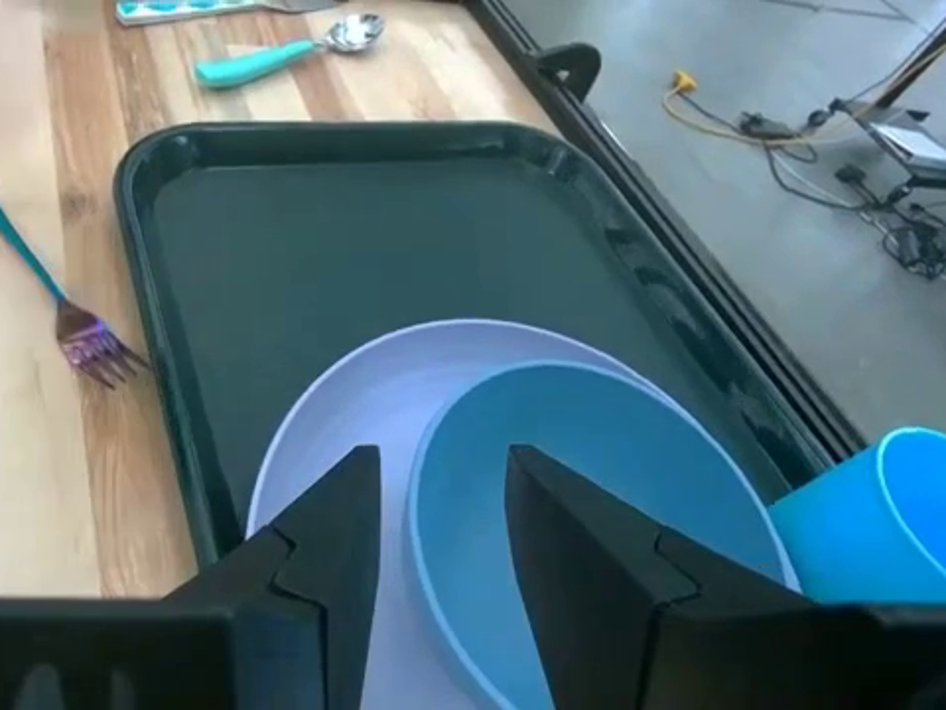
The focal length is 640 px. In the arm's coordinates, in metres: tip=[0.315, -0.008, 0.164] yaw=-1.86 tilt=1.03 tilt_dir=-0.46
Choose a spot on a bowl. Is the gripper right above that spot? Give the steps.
Bowl: at (629, 452)
Spot straight below the gripper: (285, 678)
Error right in the image ≈ 0.142 m
Error up in the image ≈ 0.091 m
Image right, in the arm's axes = (cos(yaw), sin(yaw)) = (cos(-1.86), sin(-1.86)) = (-0.285, -0.958)
Image up, in the arm's axes = (-sin(yaw), cos(yaw)) = (0.958, -0.285)
Move = error right · image right + error up · image up = 0.142 · (-0.285, -0.958) + 0.091 · (0.958, -0.285) = (0.047, -0.162) m
New position = tip + move = (0.315, -0.008) + (0.047, -0.162) = (0.362, -0.170) m
Length of the move = √(0.047² + (-0.162)²) = 0.169 m
Lined up (within 0.02 m)? 0.169 ≥ 0.02, so no
